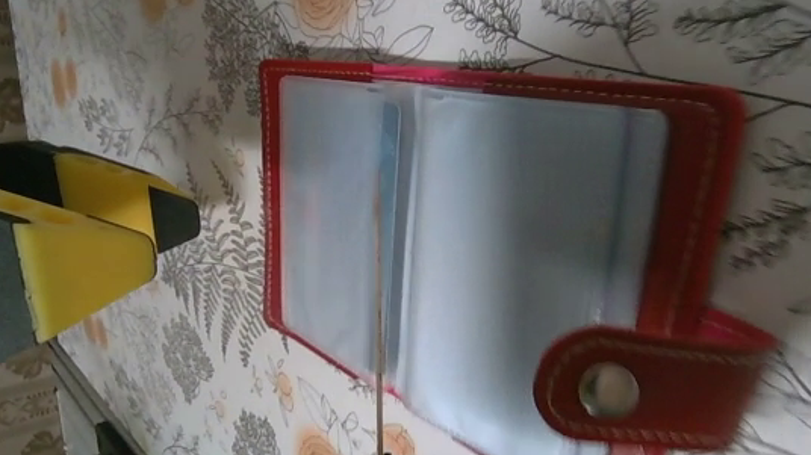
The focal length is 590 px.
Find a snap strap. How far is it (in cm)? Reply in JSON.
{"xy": [642, 387], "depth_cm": 10.0}
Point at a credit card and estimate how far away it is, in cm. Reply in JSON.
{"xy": [380, 359], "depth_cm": 18.1}
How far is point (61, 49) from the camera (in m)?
0.438
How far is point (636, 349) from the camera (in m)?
0.098
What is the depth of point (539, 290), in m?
0.137
